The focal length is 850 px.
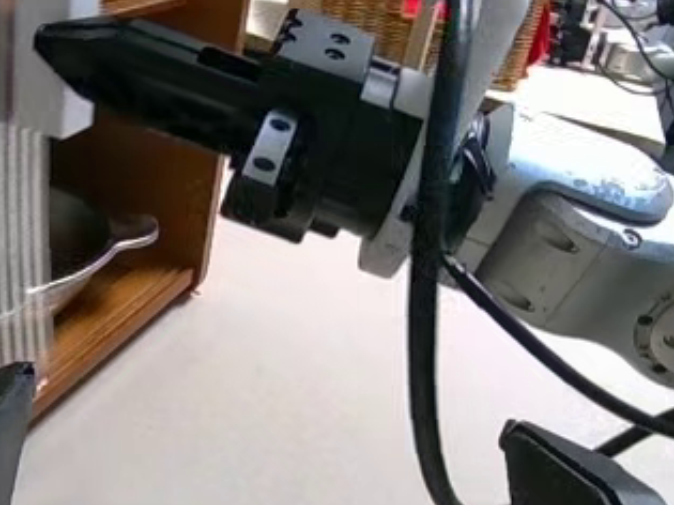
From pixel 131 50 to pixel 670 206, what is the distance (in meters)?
0.159

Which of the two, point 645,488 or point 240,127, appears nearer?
point 645,488

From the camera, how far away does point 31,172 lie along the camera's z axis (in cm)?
26.4

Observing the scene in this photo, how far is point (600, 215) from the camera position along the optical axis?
0.250 meters

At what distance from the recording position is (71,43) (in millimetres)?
238

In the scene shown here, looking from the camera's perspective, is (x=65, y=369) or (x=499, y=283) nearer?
(x=499, y=283)

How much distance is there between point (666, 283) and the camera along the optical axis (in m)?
0.250

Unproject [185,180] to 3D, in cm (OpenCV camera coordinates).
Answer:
(-7.6, -3.6, 42.2)

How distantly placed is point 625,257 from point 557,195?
0.025m

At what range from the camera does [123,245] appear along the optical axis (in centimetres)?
39.8

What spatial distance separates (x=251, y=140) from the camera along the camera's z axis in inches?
9.58

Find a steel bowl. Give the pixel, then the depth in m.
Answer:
(99, 245), 0.398 m

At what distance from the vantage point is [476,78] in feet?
0.732

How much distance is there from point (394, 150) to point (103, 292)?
211 millimetres

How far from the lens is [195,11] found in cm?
37.8

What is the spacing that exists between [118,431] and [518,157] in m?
0.201

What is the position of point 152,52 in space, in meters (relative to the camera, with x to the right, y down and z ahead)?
(-0.052, -0.056, 0.241)

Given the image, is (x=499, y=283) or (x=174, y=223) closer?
(x=499, y=283)
